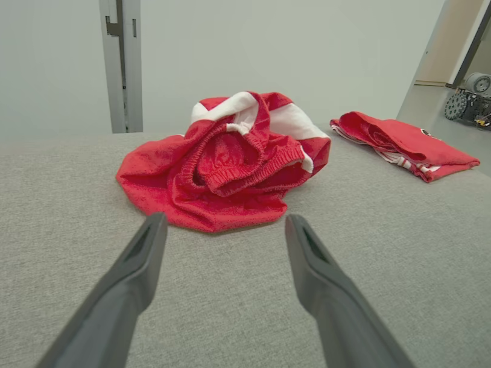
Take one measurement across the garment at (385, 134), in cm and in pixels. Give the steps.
Physical span ≈ 19.1 cm
Endpoints: (345, 113), (455, 172)
Span in pixels = √((455 − 345)² + (172 − 113)²) = 125 px
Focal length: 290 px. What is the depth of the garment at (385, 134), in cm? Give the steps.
Distance = focal length × physical span / span in pixels = 290 × 19.1 / 125 = 44.3 cm
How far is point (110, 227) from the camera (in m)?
0.254
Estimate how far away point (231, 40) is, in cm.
72.0
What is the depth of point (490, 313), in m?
0.244
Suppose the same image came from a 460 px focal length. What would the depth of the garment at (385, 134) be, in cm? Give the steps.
Distance = focal length × physical span / span in pixels = 460 × 19.1 / 125 = 70.3 cm
